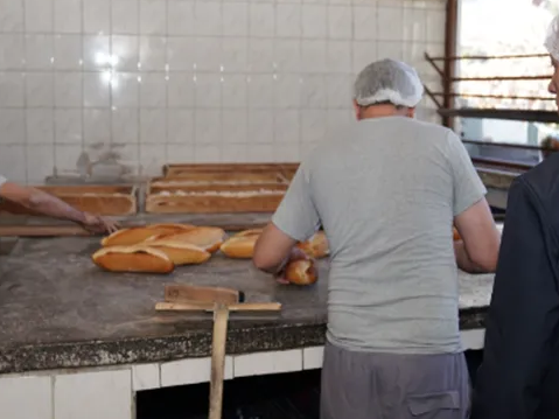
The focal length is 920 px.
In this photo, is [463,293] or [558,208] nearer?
[558,208]

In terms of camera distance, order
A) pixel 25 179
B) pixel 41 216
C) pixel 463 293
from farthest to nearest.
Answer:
pixel 25 179
pixel 41 216
pixel 463 293

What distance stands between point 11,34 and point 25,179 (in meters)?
0.85

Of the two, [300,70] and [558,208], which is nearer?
[558,208]

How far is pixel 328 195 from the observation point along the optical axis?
2.40 metres

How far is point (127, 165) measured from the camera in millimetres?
5644

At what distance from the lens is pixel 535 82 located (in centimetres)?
525

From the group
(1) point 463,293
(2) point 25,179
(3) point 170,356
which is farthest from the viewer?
(2) point 25,179

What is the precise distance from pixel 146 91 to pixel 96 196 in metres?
1.62

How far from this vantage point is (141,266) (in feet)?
9.68

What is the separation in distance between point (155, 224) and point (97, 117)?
7.32 feet

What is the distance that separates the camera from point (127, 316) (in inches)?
94.4

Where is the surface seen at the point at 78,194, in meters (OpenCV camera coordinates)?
(-0.94, -0.07, 4.28)

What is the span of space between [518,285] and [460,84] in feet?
14.6

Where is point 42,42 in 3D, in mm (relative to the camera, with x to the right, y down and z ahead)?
(-1405, -989, 5462)

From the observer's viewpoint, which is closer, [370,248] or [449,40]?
[370,248]

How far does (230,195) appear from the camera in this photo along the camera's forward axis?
14.3ft

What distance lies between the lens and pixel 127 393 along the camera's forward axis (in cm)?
219

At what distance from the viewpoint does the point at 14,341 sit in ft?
6.99

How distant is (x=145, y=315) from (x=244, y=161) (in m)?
3.52

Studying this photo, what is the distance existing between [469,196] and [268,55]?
11.8 feet

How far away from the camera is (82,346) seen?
214 cm

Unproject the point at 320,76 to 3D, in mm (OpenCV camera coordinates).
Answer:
(264, -859, 5922)
